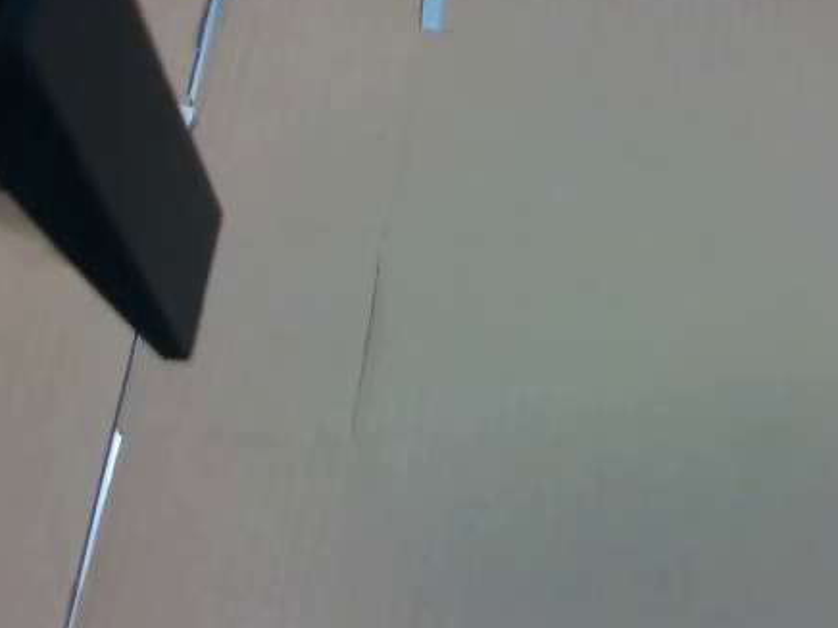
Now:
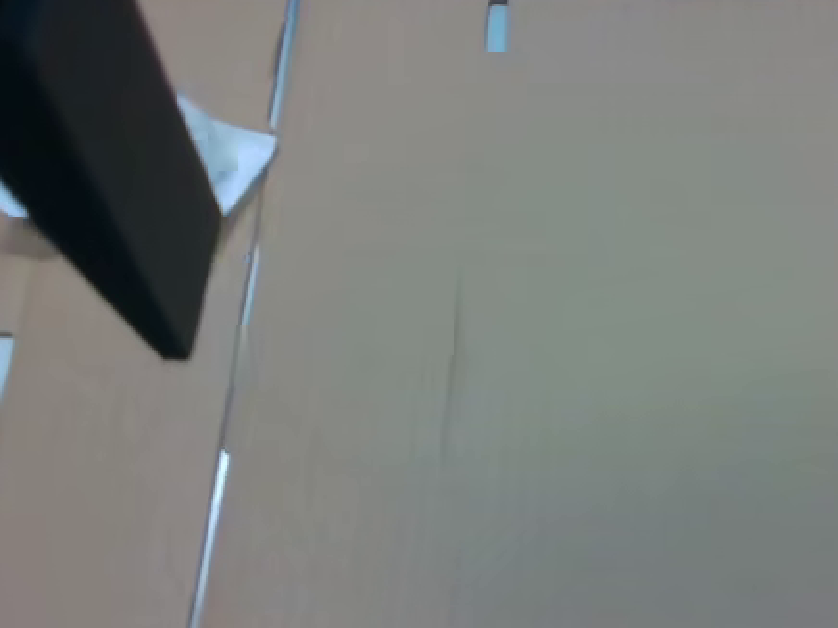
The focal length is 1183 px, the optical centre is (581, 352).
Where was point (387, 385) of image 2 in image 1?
[294, 367]
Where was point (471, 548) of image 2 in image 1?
[373, 539]
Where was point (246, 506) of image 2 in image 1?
[137, 489]
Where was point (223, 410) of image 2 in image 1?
[120, 388]
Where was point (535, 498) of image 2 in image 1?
[443, 488]
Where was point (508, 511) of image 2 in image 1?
[414, 502]
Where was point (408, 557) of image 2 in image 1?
[305, 547]
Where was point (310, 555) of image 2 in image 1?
[201, 543]
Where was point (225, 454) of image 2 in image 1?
[119, 435]
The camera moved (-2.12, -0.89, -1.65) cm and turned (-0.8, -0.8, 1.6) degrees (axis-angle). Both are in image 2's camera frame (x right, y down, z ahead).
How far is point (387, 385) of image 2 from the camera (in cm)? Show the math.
Same point in image 1: (294, 367)
Lens distortion: small
With the camera's turn undone = (294, 367) rotated by (0.8, 0.8, -1.6) degrees = (312, 358)
Shift in x = 312 - 387 = -75 px
Pixels from centre = 312 - 581 = -269 px
Depth = (focal length * move right - pixels from centre * move ahead) / shift = (1183 * (-2.12) - (-269) * (-1.65)) / (-75) = (-2507.96 - 443.85) / (-75) = -2951.81 / (-75) = 39.4 cm
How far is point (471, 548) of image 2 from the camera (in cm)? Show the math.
Same point in image 1: (373, 539)
Lens distortion: small
With the camera's turn undone = (373, 539) rotated by (0.8, 0.8, -1.6) degrees = (395, 527)
Shift in x = 395 - 471 = -76 px
Pixels from centre = 395 - 581 = -186 px
Depth = (focal length * move right - pixels from centre * move ahead) / shift = (1183 * (-2.12) - (-186) * (-1.65)) / (-76) = (-2507.96 - 306.9) / (-76) = -2814.86 / (-76) = 37.0 cm
